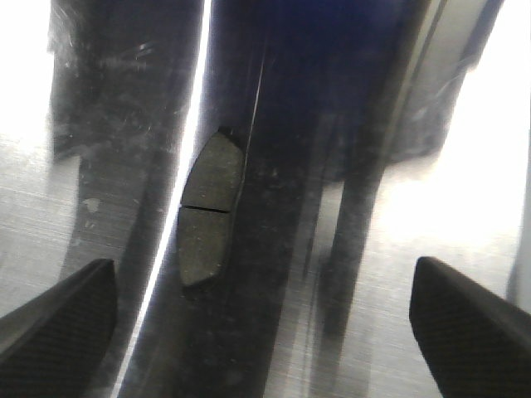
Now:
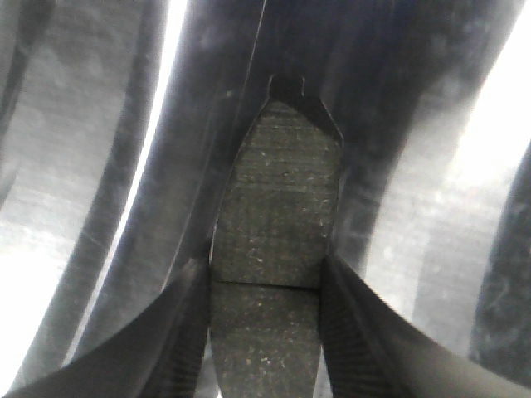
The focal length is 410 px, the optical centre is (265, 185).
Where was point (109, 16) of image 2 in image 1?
[136, 98]
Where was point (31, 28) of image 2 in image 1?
[101, 104]
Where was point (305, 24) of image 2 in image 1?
[222, 96]
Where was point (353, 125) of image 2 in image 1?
[246, 136]
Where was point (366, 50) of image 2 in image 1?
[249, 105]
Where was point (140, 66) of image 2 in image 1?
[149, 117]
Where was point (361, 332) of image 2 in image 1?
on the gripper
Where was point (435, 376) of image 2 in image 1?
on the gripper
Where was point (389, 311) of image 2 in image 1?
on the gripper
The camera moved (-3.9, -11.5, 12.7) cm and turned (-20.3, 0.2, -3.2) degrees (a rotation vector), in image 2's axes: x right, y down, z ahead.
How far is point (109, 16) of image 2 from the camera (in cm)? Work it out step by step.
In image 1: (136, 98)
Lens distortion: small
Corrected for the turn = (136, 98) rotated by (20.3, -0.2, 3.2) degrees = (124, -83)
Shift in y = -83 - 16 = -99 px
Pixels from centre = -83 - 185 = -268 px
Depth = (focal length * move down - pixels from centre * move ahead) / shift = (410 * (-11.5) - (-268) * 12.7) / (-99) = (-4715 - (-3403.6)) / (-99) = -1311.4 / (-99) = 13.2 cm
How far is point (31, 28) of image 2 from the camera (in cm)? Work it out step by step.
In image 1: (101, 104)
Lens distortion: small
Corrected for the turn = (101, 104) rotated by (20.3, -0.2, 3.2) degrees = (84, -78)
Shift in y = -78 - 28 = -106 px
Pixels from centre = -78 - 185 = -263 px
Depth = (focal length * move down - pixels from centre * move ahead) / shift = (410 * (-11.5) - (-263) * 12.7) / (-106) = (-4715 - (-3340.1)) / (-106) = -1374.9 / (-106) = 13.0 cm
